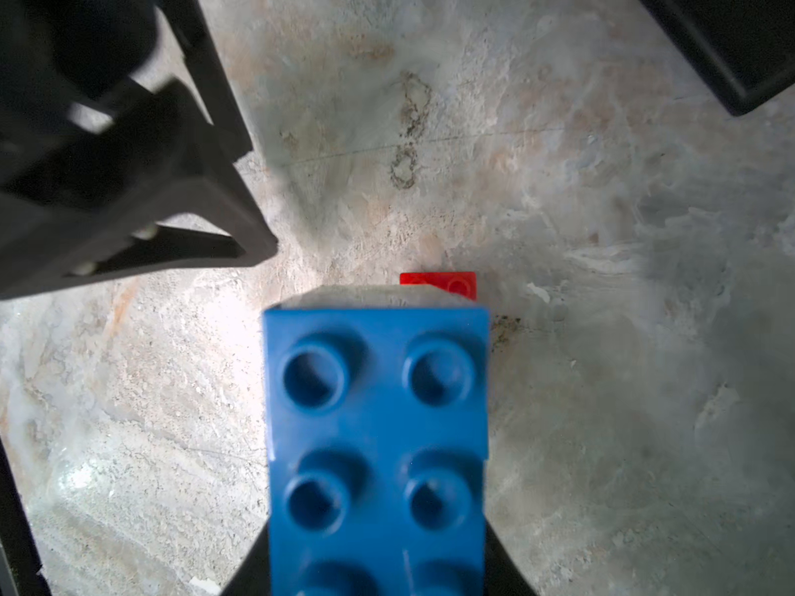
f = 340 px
[request] Where does the dark-blue studded top brick at pixel (393, 543) sit laterally compared with the fingertips in centimeters? Positive means right.
[reply] +0.4
